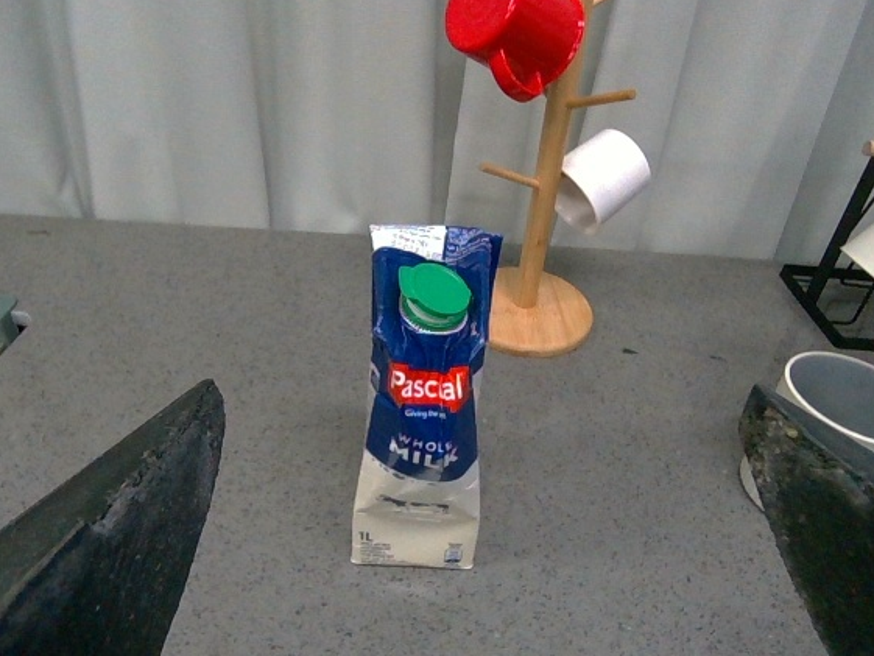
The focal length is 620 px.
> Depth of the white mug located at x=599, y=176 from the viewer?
0.512 metres
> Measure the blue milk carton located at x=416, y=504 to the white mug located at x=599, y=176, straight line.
0.315 metres
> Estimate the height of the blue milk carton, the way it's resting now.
0.203 metres
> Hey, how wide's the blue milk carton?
0.051 metres
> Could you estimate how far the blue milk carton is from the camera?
0.327 metres
